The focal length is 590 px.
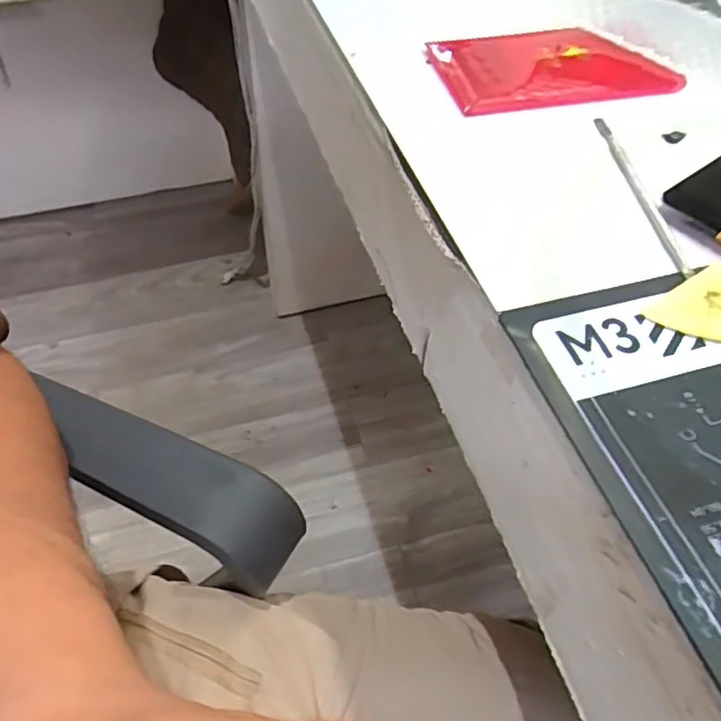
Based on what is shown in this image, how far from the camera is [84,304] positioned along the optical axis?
128.1cm

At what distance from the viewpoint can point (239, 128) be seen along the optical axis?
1.001 metres

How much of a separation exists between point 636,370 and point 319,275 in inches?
40.61

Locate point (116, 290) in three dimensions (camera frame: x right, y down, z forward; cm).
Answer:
(-55.6, -15.8, 133.1)

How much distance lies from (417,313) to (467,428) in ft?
0.270

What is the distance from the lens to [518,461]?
0.956 ft

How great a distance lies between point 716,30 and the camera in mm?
471

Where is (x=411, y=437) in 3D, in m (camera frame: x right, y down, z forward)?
(0.095, 0.146, 1.121)

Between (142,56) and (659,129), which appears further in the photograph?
(142,56)

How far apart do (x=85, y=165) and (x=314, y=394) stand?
74.7 centimetres

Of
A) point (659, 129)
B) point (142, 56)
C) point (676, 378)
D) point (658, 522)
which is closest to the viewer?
point (658, 522)

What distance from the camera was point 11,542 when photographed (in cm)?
17.6

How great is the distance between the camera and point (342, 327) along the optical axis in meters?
1.277

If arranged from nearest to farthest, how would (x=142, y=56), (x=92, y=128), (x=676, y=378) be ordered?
(x=676, y=378), (x=142, y=56), (x=92, y=128)

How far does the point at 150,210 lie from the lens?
4.769ft

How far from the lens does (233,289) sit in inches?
52.77

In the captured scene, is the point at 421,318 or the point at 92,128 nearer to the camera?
the point at 421,318

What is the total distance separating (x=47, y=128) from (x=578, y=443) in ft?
4.434

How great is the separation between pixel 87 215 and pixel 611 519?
4.869ft

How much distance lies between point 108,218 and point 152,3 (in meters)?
0.600

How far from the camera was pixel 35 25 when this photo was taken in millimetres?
1024

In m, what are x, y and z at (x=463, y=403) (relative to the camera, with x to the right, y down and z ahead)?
(0.061, 0.026, 0.356)

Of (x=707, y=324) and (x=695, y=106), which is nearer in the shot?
(x=707, y=324)
